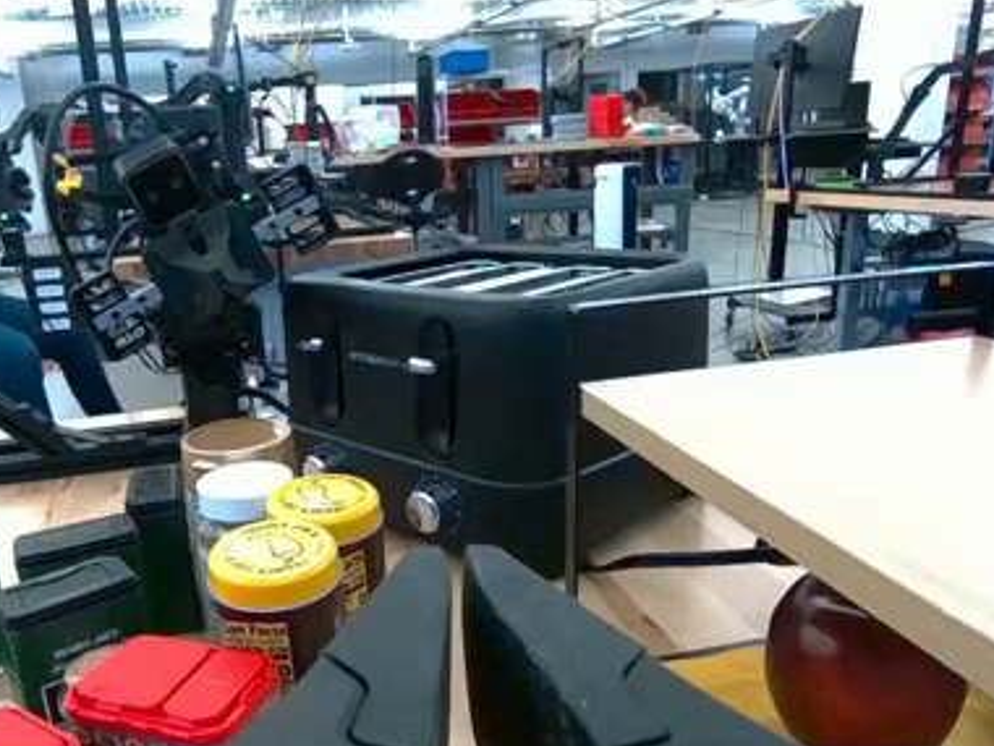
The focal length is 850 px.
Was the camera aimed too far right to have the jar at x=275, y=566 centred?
yes

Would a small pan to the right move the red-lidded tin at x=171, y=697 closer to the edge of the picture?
yes

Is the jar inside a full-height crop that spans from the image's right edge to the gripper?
no

